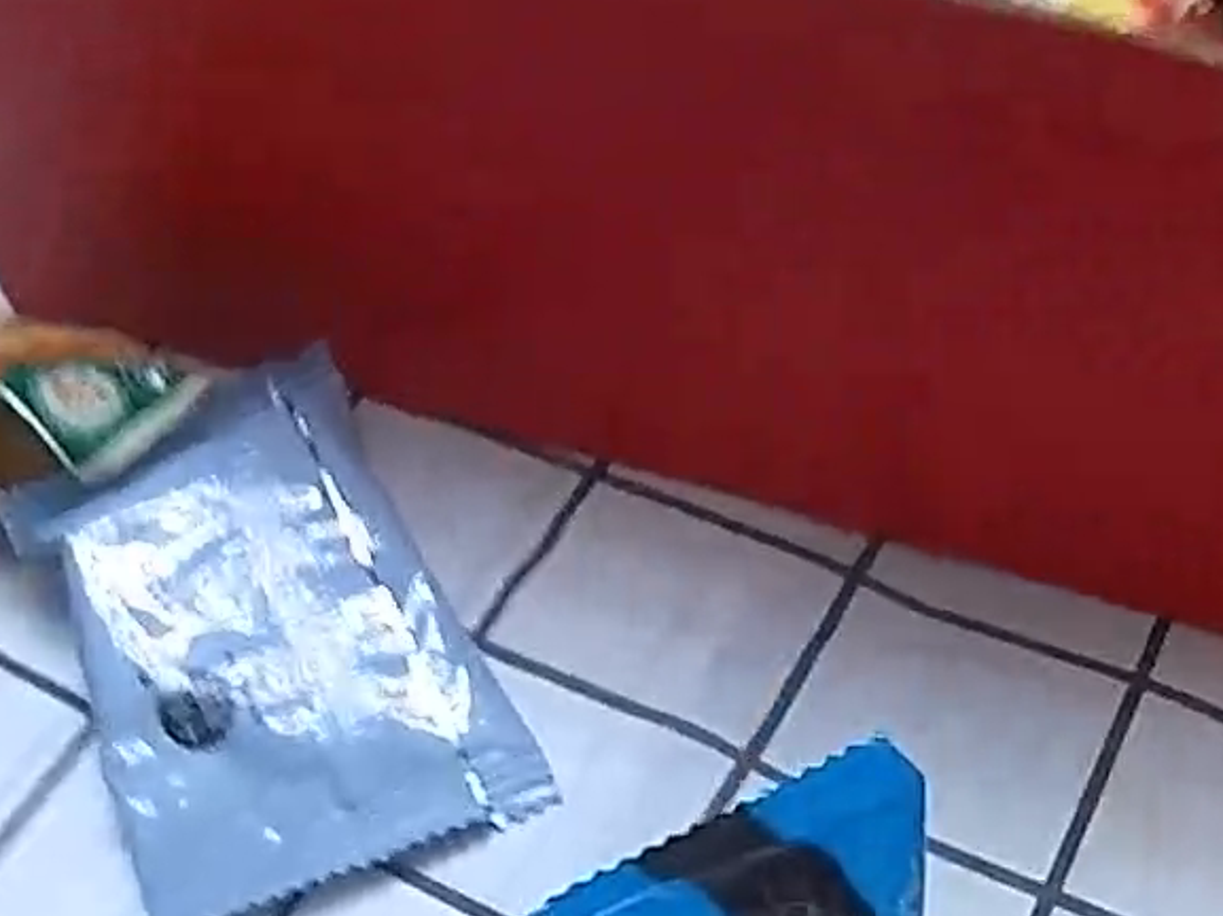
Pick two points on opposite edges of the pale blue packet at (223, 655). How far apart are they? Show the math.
Physical span ≈ 5.5 cm
Endpoints: (91, 704), (431, 579)
Span in the image = sqrt((431 - 91)^2 + (704 - 579)^2) = 362 px
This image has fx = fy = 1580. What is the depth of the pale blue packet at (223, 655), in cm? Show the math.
Distance from the camera = focal length * physical span / span in the image = 1580 * 5.5 / 362 = 24.0 cm
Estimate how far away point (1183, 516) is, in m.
0.22
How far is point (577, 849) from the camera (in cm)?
22.4
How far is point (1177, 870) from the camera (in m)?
0.22
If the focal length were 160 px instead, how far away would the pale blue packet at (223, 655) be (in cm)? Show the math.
Distance from the camera = focal length * physical span / span in the image = 160 * 5.5 / 362 = 2.4 cm
